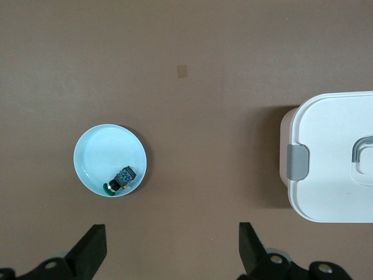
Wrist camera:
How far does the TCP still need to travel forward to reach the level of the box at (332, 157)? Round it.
23 cm
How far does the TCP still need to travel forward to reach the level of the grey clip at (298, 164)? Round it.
23 cm
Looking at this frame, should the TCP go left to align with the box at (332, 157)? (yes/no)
no
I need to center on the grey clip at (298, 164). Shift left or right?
right
